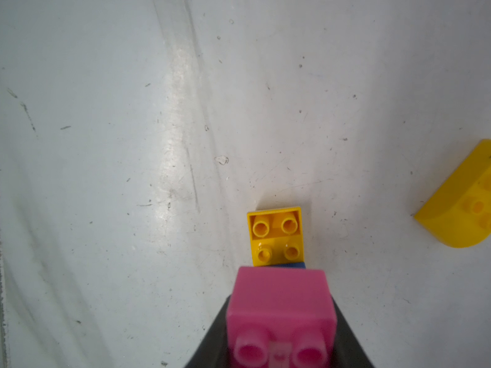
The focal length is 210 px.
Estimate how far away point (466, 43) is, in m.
0.122
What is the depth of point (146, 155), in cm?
12.8
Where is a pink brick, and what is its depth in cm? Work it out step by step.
Pixel: (280, 315)
Opposite edges: (226, 319), (336, 319)
Span in pixels = 336 - 226 = 110 px
Actual span ~ 3.4 cm
Depth = focal length * actual span / span in pixels = 210 * 3.4 / 110 = 6.5 cm
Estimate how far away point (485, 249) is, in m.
0.153
